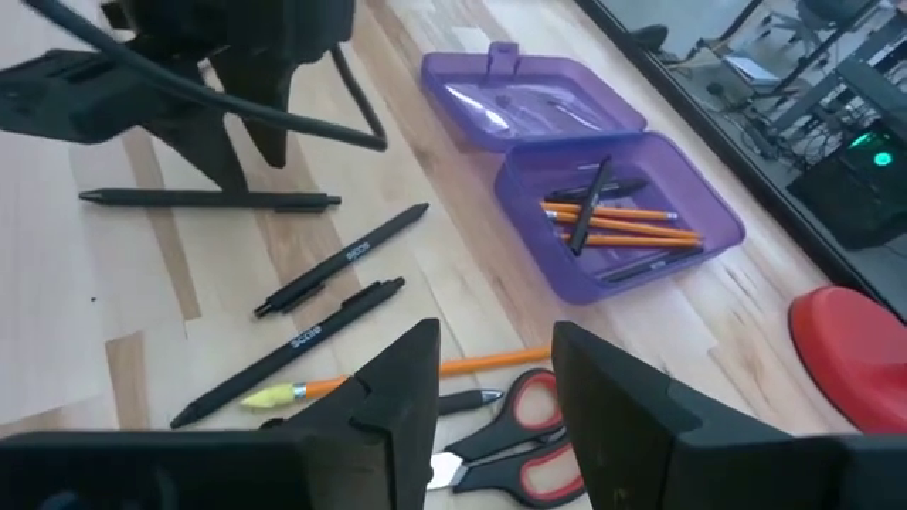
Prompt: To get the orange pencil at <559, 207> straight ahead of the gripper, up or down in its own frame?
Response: Down

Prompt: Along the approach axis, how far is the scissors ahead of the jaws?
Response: 9.4 centimetres

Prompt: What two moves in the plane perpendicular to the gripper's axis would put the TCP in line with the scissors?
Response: Left by 0.8 centimetres / down by 13.7 centimetres

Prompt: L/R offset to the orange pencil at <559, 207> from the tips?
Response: Right by 7.5 centimetres

